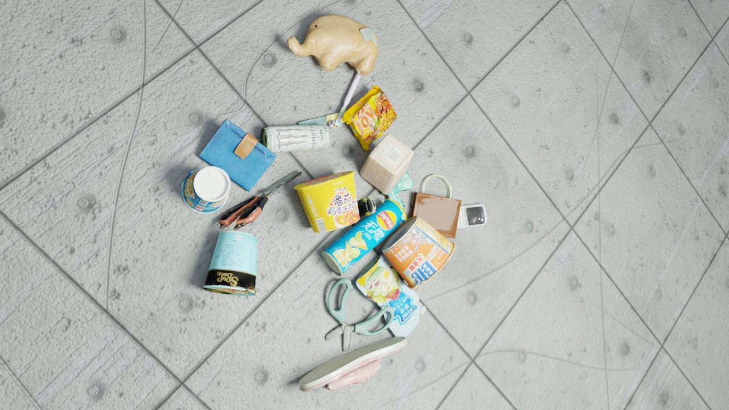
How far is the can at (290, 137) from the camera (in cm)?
117.0
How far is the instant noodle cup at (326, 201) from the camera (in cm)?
115.5
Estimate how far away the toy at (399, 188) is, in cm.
128.1
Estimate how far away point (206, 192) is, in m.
1.008
